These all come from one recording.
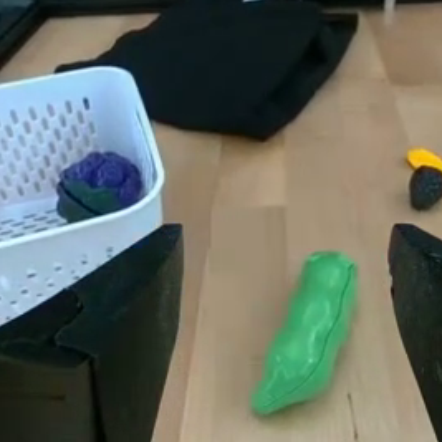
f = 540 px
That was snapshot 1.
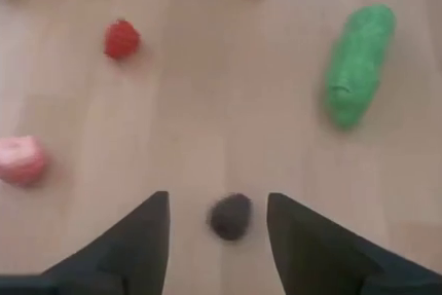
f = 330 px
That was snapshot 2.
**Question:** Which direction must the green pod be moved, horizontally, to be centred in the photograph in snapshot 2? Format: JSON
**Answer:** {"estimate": "left"}

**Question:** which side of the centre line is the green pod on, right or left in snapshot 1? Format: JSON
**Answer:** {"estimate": "right"}

